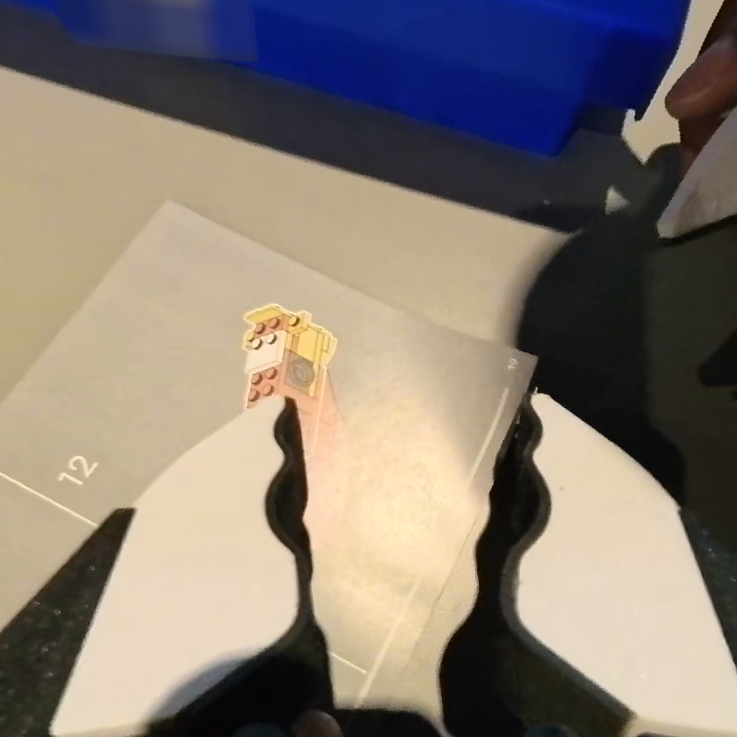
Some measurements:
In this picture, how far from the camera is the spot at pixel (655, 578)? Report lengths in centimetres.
~7.1 centimetres

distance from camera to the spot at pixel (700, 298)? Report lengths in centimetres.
~17.4 centimetres

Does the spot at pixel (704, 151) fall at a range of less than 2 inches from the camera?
no

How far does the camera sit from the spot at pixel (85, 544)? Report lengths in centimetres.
~8.4 centimetres

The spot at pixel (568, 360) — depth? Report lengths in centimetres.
~16.5 centimetres

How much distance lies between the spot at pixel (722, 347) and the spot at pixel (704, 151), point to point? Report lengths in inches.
~3.0 inches

